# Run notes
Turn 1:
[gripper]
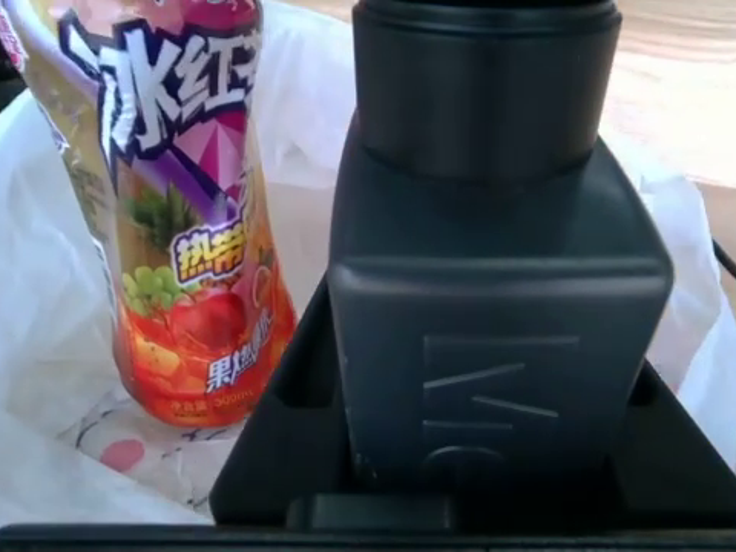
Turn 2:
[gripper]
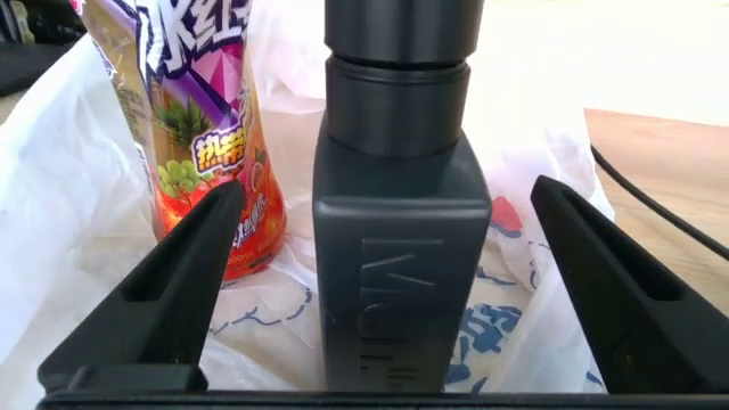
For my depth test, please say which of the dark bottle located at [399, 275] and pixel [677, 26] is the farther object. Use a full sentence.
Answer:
Between the dark bottle located at [399, 275] and pixel [677, 26], the greater distance from the camera belongs to pixel [677, 26].
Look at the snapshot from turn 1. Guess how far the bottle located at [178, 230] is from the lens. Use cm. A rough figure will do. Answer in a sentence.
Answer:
The distance from the camera to the bottle located at [178, 230] comes out to 15cm.
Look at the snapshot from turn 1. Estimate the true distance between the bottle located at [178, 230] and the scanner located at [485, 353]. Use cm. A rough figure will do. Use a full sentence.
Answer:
Measured in 3D, the distance from the bottle located at [178, 230] to the scanner located at [485, 353] is 12cm.
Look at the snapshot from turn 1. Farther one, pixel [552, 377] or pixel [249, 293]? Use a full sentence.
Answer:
Between pixel [552, 377] and pixel [249, 293], the greater distance from the camera belongs to pixel [249, 293].
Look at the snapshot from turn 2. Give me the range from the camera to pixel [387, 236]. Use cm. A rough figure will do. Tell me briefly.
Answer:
Pixel [387, 236] lies at roughly 8cm from the camera.
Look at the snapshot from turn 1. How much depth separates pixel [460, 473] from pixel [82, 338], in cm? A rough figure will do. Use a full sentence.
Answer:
Along the optical axis, pixel [82, 338] is offset behind pixel [460, 473] by 13cm.
